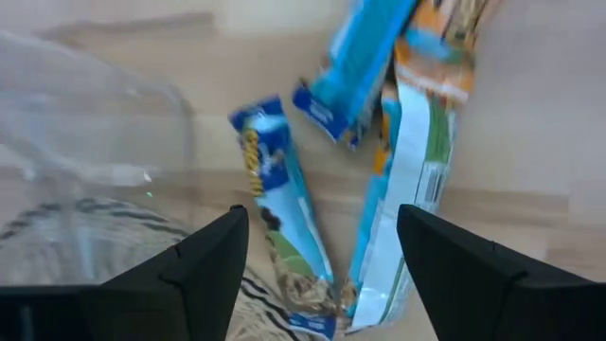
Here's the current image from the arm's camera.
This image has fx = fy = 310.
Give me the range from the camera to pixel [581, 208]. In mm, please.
135
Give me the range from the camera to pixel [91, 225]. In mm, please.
223
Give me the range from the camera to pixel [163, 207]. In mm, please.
205
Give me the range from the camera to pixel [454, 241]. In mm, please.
77
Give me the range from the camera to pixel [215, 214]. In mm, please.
194
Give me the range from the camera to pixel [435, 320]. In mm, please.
85
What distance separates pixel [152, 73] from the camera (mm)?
192
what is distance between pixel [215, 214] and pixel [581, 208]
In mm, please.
188
